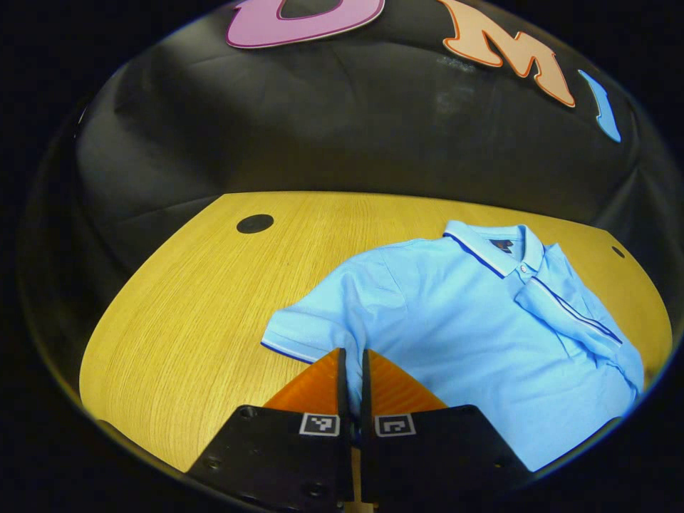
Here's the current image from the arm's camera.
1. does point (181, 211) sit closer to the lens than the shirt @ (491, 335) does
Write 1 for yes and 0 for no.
0
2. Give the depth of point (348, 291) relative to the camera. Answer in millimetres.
191 millimetres
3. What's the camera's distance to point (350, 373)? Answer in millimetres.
113 millimetres
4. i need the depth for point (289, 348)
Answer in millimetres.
141 millimetres
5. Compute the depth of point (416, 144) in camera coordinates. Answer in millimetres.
307 millimetres
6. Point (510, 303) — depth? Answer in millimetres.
177 millimetres
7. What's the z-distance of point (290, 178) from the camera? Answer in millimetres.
368 millimetres
